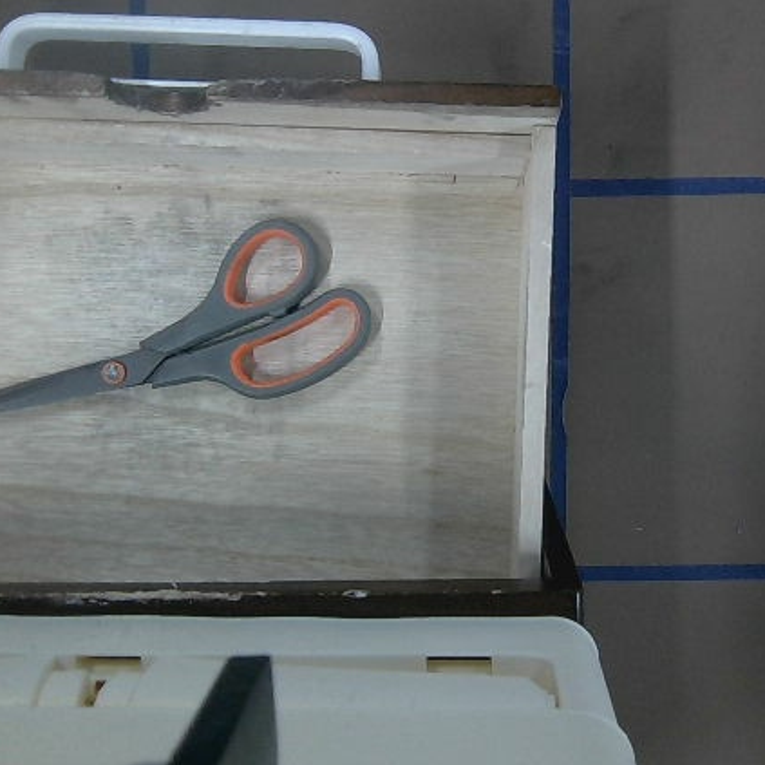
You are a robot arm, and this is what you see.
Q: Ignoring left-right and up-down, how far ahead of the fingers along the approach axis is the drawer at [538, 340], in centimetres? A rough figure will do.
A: About 19 centimetres along the axis.
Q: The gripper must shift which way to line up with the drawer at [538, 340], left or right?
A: Right for the drawer at [538, 340].
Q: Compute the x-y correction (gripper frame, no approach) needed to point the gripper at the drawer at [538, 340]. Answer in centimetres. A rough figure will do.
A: It's 2 centimetres to the right and 5 centimetres up.
